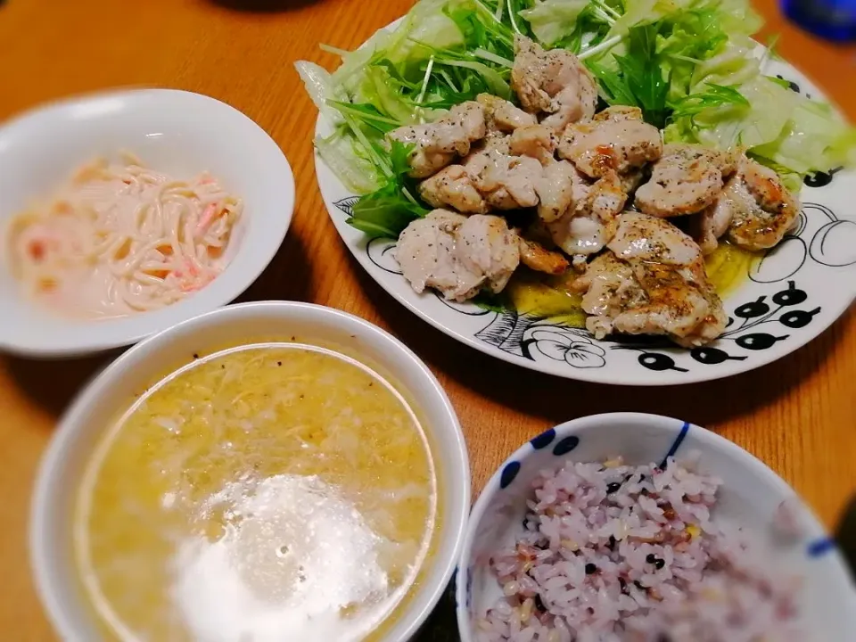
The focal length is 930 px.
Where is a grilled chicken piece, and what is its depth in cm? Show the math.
Position in the image: (651, 285)
Edge pixels: (597, 257), (724, 325)
Size in pixels = √((724 − 597)² + (325 − 257)²) = 144 px
Real size ≈ 6.0 cm
Depth = focal length × real size ÷ size in pixels = 930 × 6.0 ÷ 144 = 38.8 cm
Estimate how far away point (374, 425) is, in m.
0.316
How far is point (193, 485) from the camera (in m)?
0.298
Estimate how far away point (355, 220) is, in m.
0.388
